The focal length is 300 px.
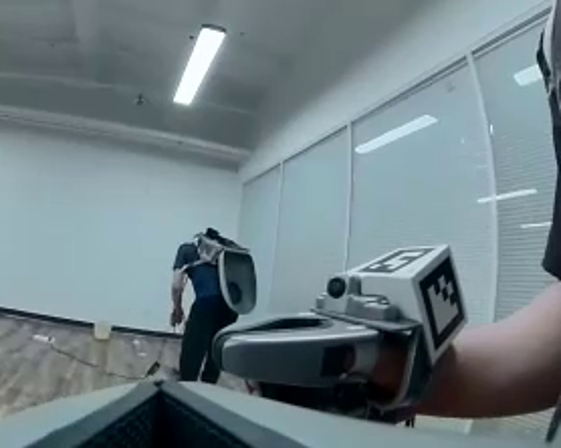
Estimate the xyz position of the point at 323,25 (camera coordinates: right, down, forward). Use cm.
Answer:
(58.2, -205.6, 312.7)

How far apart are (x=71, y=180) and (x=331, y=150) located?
3.25 m

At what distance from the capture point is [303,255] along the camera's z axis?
2.97m

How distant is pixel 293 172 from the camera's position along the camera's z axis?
341.2 cm

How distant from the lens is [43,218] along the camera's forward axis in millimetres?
3177

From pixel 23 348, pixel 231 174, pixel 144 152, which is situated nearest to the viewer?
pixel 23 348

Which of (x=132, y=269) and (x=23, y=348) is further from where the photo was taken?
(x=132, y=269)

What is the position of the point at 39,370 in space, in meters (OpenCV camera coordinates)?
(-1.822, 1.213, 1.752)

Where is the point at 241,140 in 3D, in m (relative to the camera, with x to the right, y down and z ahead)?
(-0.532, -1.239, 4.533)

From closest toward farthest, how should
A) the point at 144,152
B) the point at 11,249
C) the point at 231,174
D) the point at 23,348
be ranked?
the point at 23,348 < the point at 11,249 < the point at 144,152 < the point at 231,174

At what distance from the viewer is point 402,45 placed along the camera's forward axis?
219.1cm

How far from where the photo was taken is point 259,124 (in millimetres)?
4374

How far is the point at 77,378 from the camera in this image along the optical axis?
1.89 meters

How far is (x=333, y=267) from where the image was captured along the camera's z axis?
101.35 inches

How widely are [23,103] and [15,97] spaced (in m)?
0.16

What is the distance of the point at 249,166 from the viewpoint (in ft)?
14.73

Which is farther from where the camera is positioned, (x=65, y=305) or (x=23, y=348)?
(x=65, y=305)

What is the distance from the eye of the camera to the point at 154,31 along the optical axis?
3067mm

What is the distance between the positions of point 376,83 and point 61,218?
3.83 metres

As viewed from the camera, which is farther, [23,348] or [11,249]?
[11,249]

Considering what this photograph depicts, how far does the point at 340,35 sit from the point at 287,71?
3.503 feet

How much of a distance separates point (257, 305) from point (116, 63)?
3.65 m

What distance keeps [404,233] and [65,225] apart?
148.30 inches
